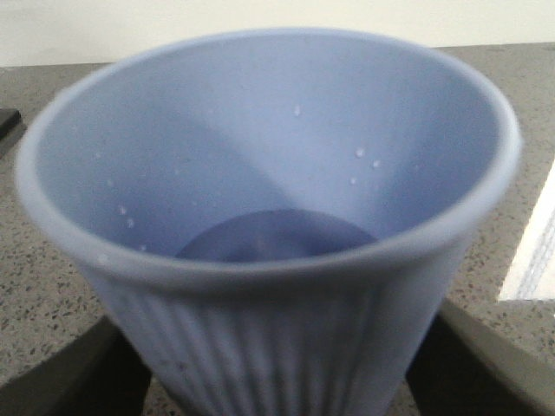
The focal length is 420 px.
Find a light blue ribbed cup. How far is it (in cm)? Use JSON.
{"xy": [270, 217], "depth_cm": 12.3}
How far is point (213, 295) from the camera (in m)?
0.046
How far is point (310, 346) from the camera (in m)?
0.055
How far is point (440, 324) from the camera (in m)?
0.090
